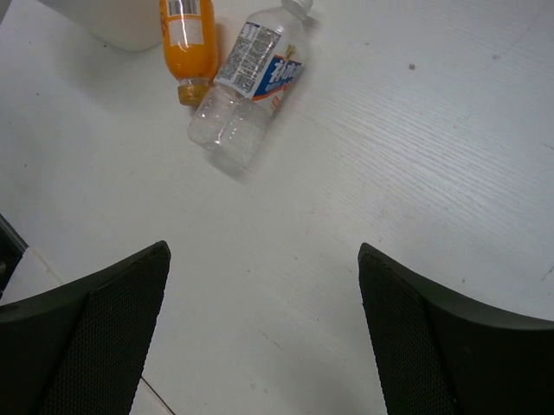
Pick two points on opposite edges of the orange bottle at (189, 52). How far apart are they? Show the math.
True size ≈ 6.1 cm
Edges: (164, 54), (217, 50)
Size in pixels = √((217 - 164)² + (54 - 50)²) = 53 px
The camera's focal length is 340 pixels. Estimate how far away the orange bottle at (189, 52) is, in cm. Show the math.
Depth = focal length × true size / size in pixels = 340 × 6.1 / 53 = 39.1 cm
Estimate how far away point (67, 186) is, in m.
0.519
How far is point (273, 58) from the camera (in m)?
0.341
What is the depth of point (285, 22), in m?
0.340
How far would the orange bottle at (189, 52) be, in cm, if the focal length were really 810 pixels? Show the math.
Depth = focal length × true size / size in pixels = 810 × 6.1 / 53 = 93.2 cm
